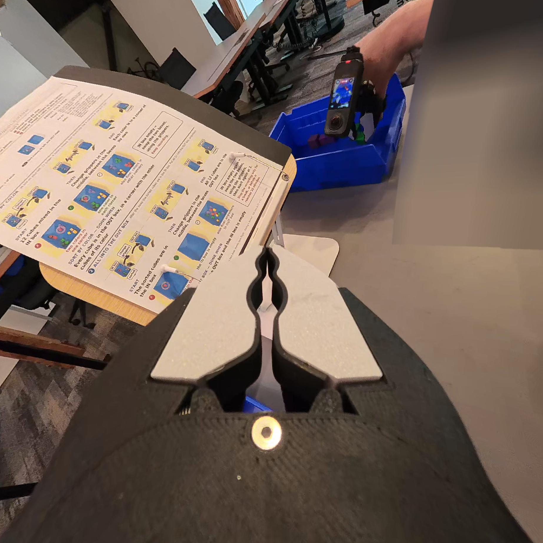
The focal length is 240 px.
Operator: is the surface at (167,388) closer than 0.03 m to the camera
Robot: no
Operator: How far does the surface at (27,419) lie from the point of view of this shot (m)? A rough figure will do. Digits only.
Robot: 2.18
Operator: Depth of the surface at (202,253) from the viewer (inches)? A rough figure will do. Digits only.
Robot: 12
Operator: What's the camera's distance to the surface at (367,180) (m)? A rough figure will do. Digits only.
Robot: 0.49
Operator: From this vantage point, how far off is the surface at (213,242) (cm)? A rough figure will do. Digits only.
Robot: 32
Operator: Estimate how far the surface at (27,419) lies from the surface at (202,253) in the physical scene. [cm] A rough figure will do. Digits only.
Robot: 317
